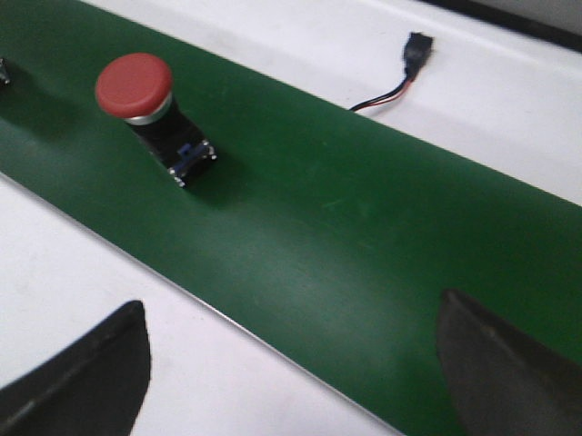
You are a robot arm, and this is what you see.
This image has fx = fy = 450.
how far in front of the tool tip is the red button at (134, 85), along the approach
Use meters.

0.112 m

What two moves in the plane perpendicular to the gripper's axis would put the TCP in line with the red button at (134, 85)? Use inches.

2.9 in left, then 2.0 in up

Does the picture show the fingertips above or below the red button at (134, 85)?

below

